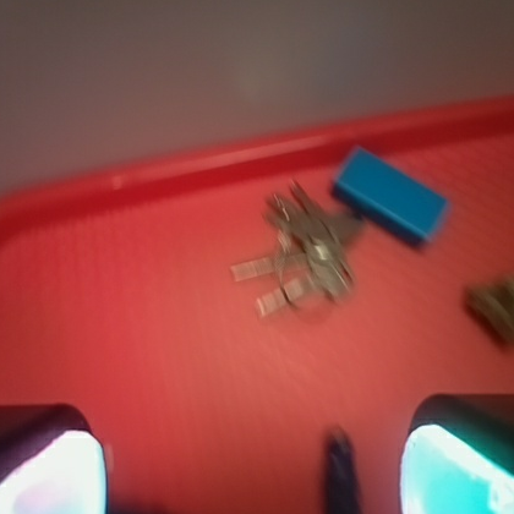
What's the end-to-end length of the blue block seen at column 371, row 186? 6.4 centimetres.
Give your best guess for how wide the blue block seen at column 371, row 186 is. 3.2 centimetres.
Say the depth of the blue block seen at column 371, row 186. 23.2 centimetres.
